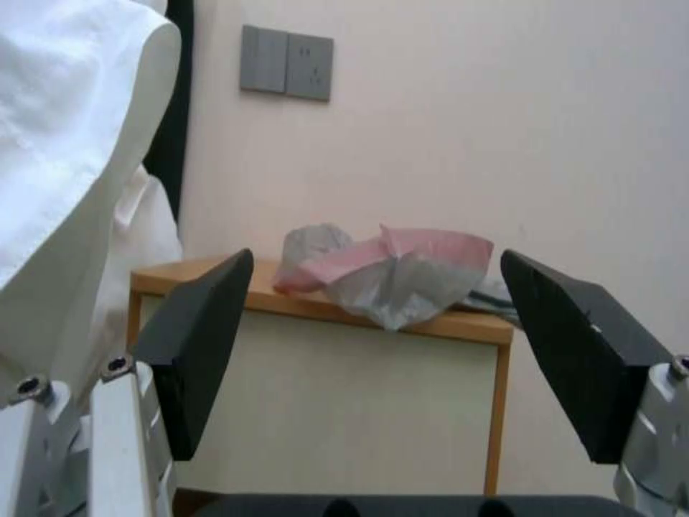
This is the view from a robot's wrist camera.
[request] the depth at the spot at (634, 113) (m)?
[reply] It's 0.671 metres away.
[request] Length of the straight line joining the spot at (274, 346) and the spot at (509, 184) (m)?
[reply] Somewhere around 0.536 metres.
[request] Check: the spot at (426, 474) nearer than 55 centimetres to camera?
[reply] yes
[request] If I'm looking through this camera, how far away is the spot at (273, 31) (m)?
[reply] Approximately 0.651 metres.
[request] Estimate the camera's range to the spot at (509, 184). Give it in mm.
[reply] Its depth is about 673 millimetres.
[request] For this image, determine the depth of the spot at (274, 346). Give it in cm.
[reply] I'd estimate 34.1 centimetres.
